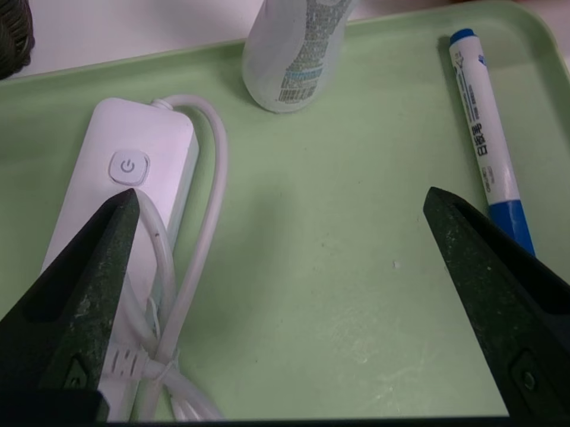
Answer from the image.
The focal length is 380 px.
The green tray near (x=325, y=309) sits 20.4 cm from the camera.
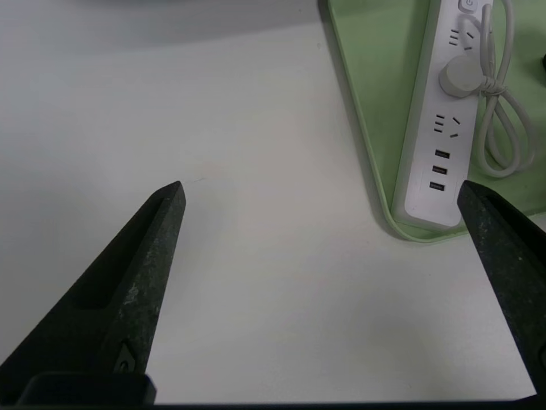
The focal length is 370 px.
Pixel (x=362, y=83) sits 33.7 cm from the camera.
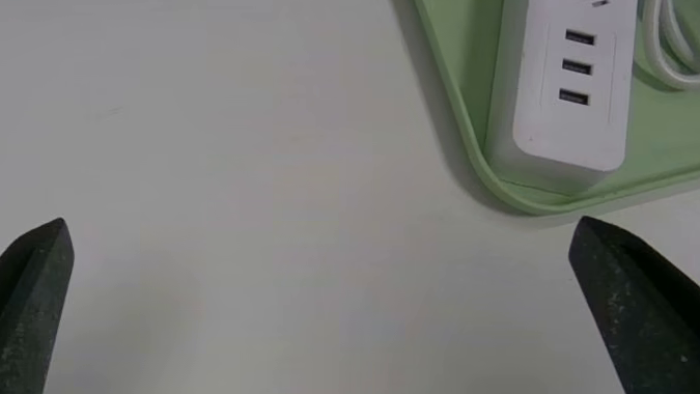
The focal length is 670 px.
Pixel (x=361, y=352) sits 27.9 cm from the camera.
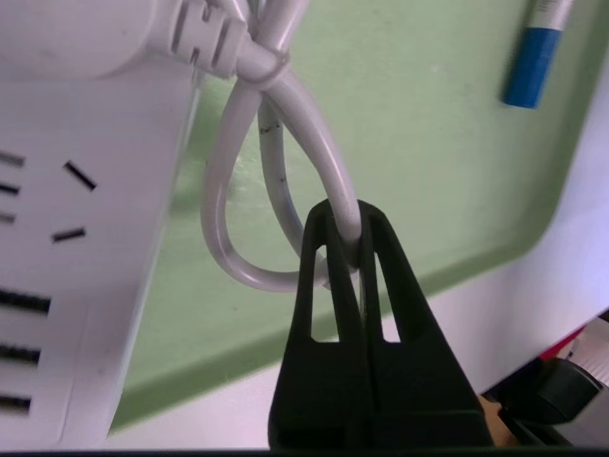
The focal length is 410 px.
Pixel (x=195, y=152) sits 13.9 cm from the camera.
